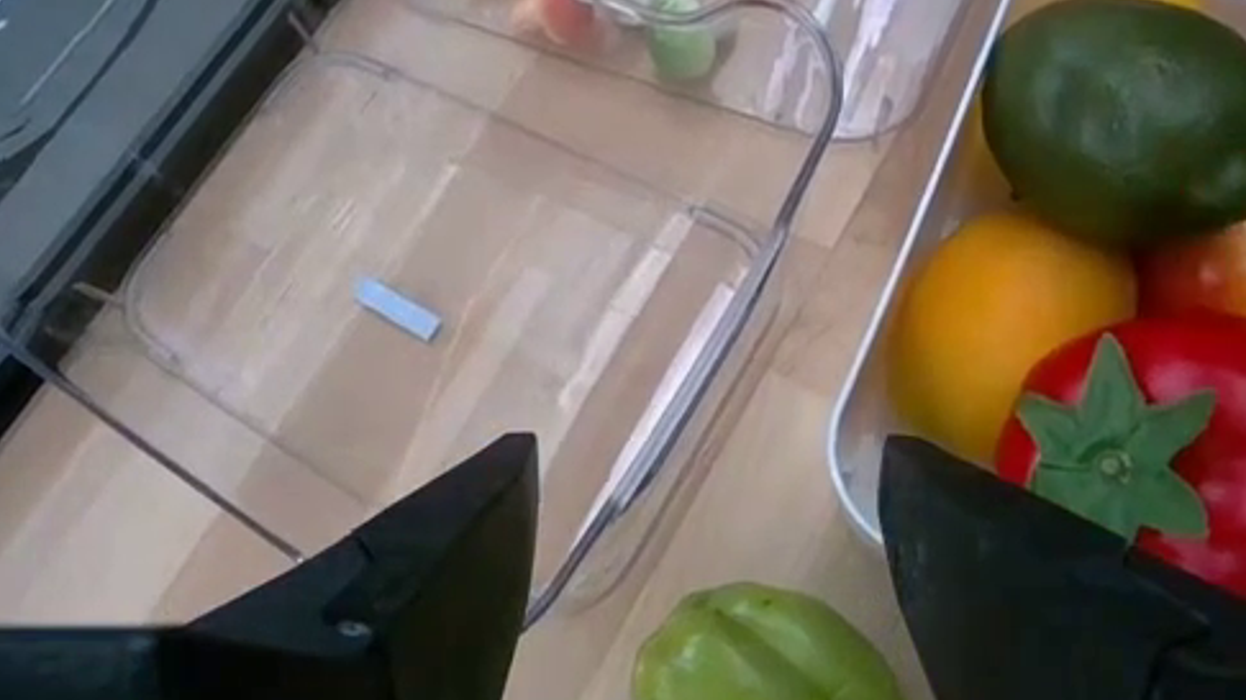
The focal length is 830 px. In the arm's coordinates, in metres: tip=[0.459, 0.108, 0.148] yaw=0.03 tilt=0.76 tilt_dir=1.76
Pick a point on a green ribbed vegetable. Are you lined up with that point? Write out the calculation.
Green ribbed vegetable: pixel (778, 693)
Spot straight below the gripper: (726, 583)
Error right in the picture ≈ 0.010 m
Error up in the picture ≈ -0.026 m
Picture right, in the arm's axes = (cos(yaw), sin(yaw)) = (cos(0.03), sin(0.03)) = (1.000, 0.030)
Picture up, in the arm's axes = (-sin(yaw), cos(yaw)) = (-0.030, 1.000)
Move = error right × picture right + error up × picture up = 0.010 × (1.000, 0.030) + (-0.026) × (-0.030, 1.000) = (0.011, -0.026) m
New position = tip + move = (0.459, 0.108) + (0.011, -0.026) = (0.470, 0.082) m
Distance to move = √(0.011² + (-0.026)²) = 0.028 m
Lined up (within 0.02 m)? 0.028 ≥ 0.02, so no
